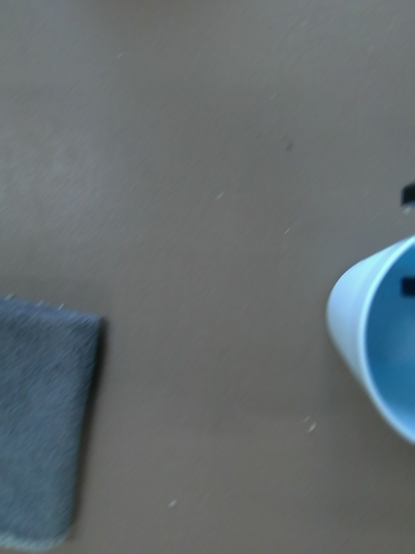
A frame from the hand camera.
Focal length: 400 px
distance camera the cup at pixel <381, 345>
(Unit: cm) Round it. 21 centimetres.
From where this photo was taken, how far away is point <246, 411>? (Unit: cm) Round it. Looks like 21 centimetres.
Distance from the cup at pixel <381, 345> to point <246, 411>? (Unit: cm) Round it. It's about 8 centimetres.
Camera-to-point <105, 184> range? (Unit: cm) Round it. Approximately 22 centimetres.
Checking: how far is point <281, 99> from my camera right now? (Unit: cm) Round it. I'd estimate 21 centimetres.
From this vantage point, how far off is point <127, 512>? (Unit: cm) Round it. About 22 centimetres.
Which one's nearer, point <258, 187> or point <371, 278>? Point <371, 278>.
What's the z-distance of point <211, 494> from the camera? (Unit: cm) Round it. Around 21 centimetres.
